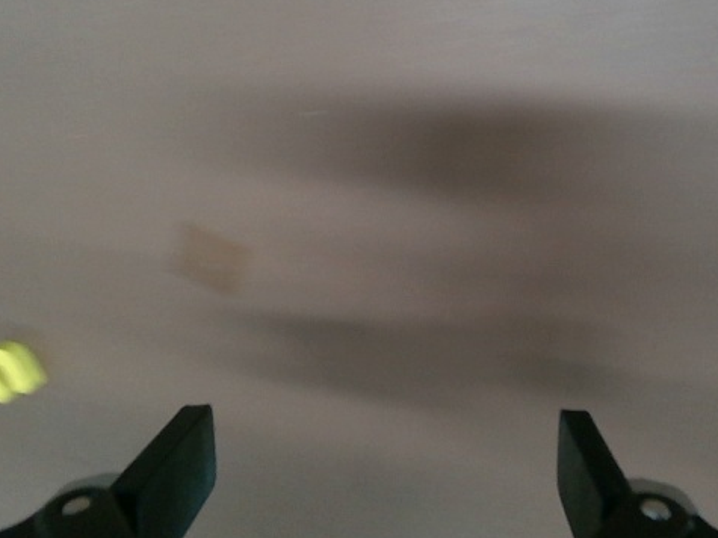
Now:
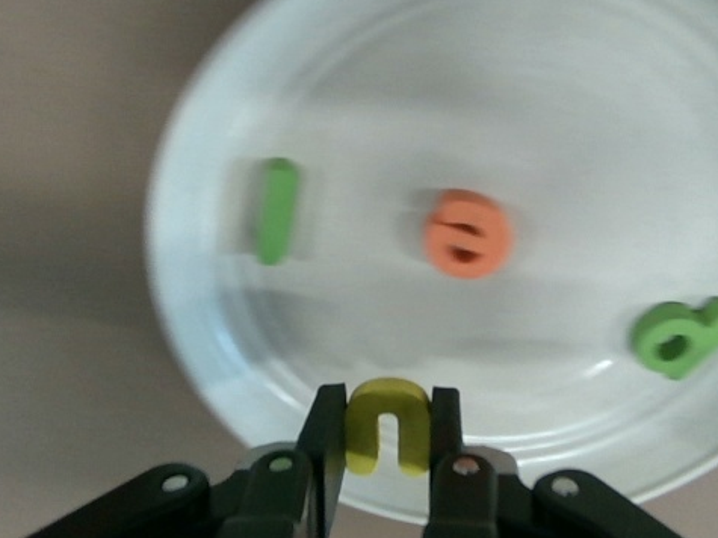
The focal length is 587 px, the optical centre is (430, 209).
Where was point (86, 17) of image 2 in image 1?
out of view
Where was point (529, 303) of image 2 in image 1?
out of view
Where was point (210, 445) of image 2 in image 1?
out of view
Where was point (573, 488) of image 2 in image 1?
on the gripper
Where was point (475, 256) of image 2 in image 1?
out of view
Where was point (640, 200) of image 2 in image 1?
out of view
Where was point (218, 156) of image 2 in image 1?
out of view
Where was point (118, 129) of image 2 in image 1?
out of view
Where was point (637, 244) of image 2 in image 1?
out of view
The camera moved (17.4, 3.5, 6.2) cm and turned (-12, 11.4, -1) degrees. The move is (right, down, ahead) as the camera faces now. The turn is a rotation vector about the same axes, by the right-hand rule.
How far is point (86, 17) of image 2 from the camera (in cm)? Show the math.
Match in image 1: out of view, so can't triangulate
Depth ≈ 15.7 cm
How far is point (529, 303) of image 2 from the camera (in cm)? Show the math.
Match in image 1: out of view, so can't triangulate
Depth ≈ 19.3 cm
